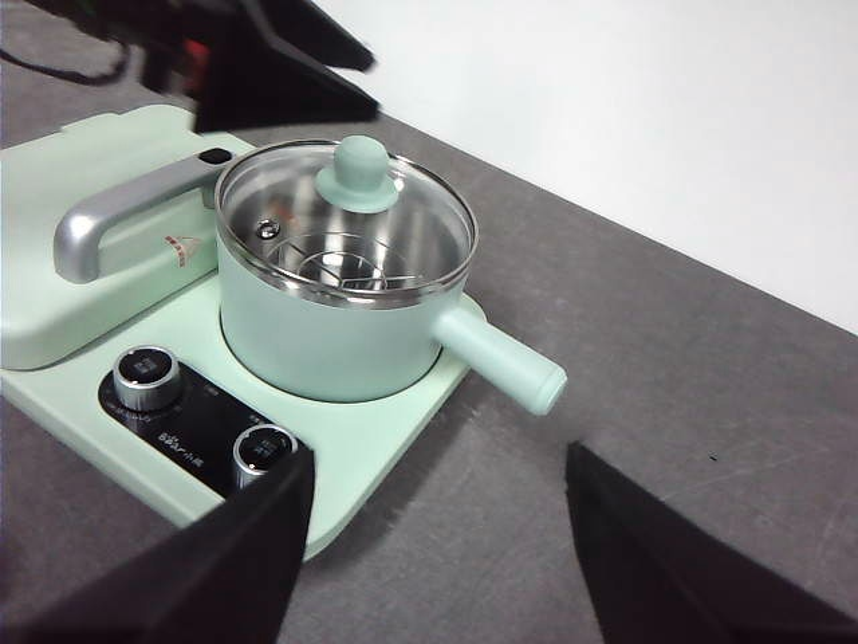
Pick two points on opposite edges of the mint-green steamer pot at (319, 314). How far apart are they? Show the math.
Physical size ≈ 16.0 cm
Edges: (383, 395), (397, 158)
Size in pixels = √((397 − 383)² + (395 − 158)²) = 237 px
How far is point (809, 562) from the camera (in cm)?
42.8
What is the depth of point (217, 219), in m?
0.34
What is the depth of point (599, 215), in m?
0.73
